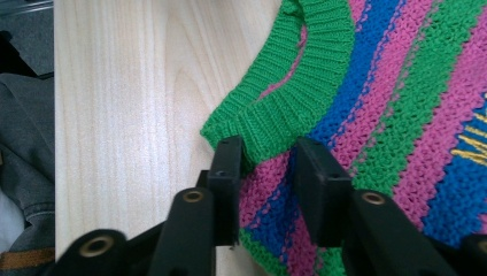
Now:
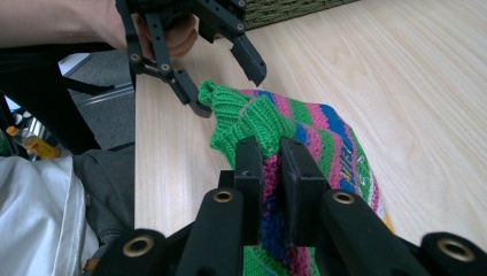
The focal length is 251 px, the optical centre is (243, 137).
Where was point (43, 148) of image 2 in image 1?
out of view
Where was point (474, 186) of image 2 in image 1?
out of view
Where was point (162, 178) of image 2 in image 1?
[110, 137]
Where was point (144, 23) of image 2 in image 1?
moved
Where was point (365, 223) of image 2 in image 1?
on the gripper
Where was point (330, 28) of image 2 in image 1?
out of view
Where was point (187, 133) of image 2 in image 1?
[157, 51]
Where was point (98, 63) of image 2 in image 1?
out of view
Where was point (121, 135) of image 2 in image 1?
hidden
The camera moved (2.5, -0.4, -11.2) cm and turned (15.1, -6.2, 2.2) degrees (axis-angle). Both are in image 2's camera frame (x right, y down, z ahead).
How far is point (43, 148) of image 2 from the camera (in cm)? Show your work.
Same point in image 1: out of view, so can't triangulate
Estimated depth ≈ 109.2 cm
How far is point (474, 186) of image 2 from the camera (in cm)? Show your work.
Same point in image 1: out of view, so can't triangulate
Estimated depth ≈ 19.0 cm
